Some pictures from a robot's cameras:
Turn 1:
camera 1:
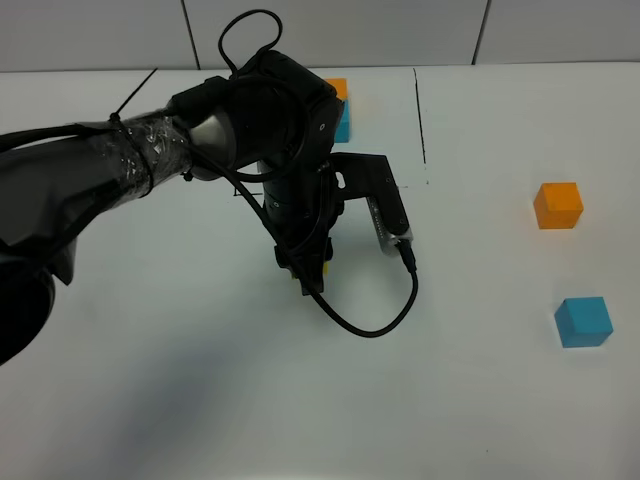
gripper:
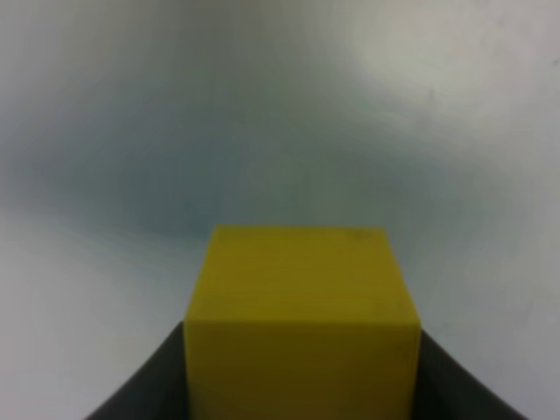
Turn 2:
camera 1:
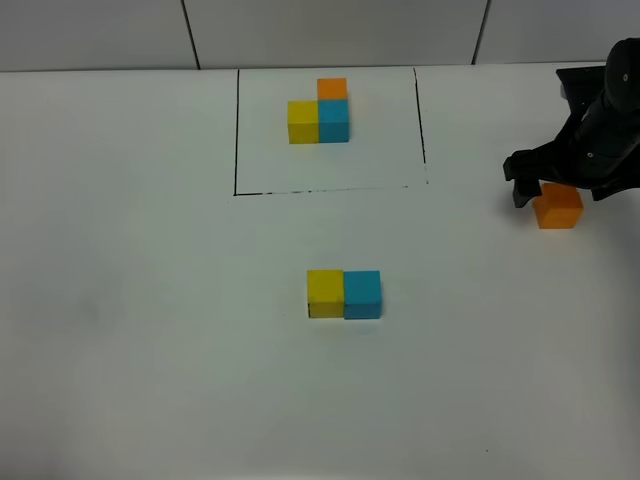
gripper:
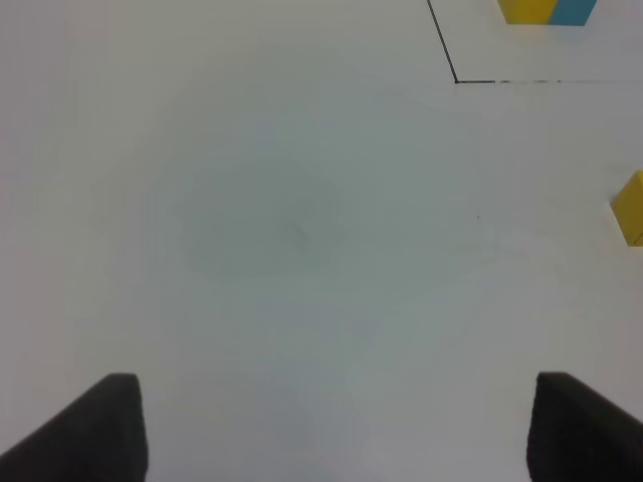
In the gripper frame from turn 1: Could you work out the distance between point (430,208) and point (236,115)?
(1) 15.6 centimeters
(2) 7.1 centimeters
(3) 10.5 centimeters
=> (2) 7.1 centimeters
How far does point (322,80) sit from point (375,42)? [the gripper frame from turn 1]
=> 1.9 centimeters
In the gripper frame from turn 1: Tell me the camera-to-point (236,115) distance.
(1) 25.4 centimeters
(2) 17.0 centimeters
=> (2) 17.0 centimeters
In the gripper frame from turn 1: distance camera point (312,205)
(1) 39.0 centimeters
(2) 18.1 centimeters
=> (2) 18.1 centimeters
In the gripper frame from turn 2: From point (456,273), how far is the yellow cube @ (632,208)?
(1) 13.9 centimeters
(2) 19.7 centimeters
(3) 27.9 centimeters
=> (1) 13.9 centimeters
